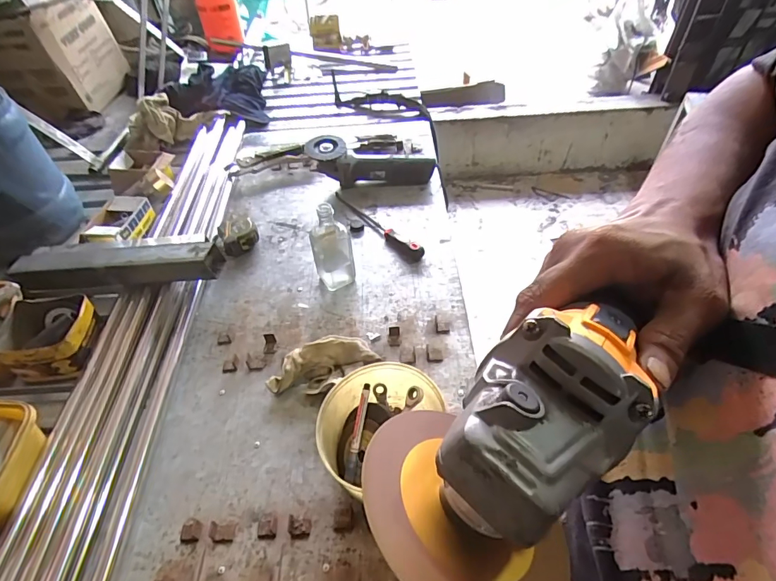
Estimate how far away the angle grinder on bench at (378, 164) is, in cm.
104.7
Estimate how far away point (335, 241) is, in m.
0.784
